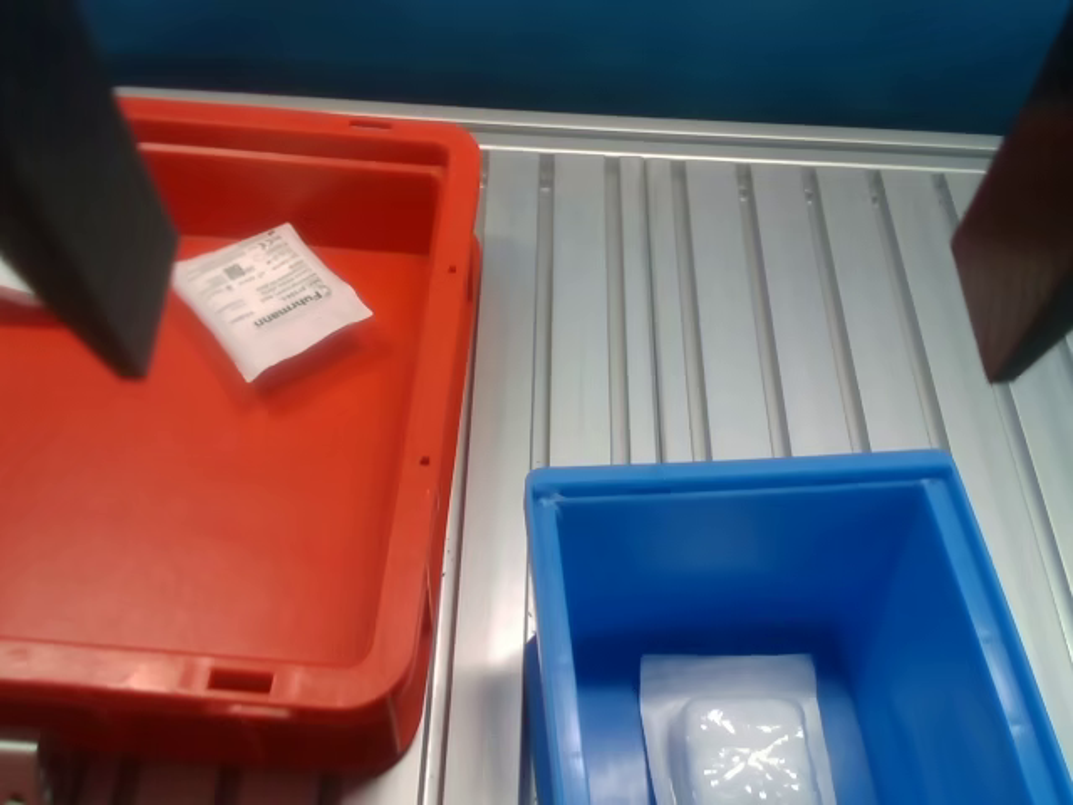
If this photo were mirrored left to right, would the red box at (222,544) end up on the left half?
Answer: no
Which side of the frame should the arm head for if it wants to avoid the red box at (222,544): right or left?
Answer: right
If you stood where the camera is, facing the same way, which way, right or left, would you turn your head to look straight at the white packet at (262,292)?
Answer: left
